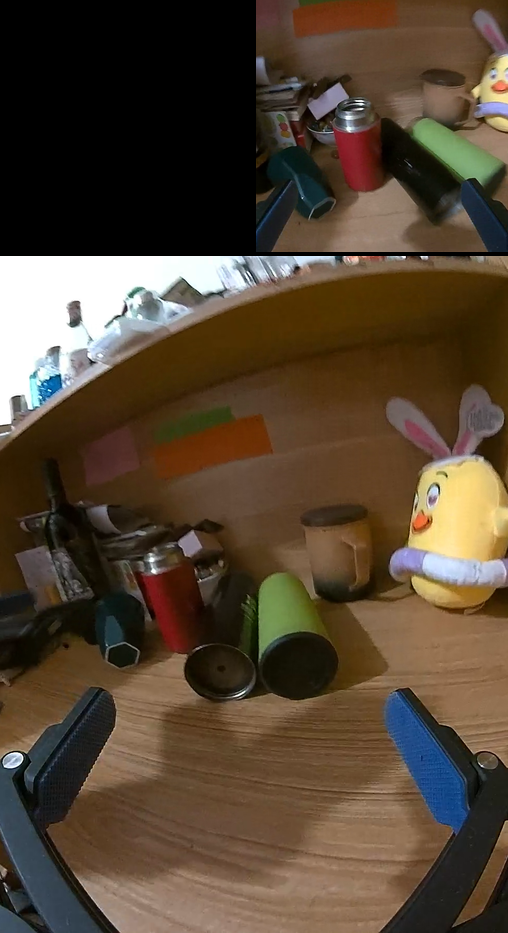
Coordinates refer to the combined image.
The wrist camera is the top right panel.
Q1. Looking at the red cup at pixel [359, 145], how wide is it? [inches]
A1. 2.3 in

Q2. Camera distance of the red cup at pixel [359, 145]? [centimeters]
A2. 23.5 cm

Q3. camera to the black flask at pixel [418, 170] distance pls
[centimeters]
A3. 23.2 cm

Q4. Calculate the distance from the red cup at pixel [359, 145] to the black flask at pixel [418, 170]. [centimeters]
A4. 7.8 cm

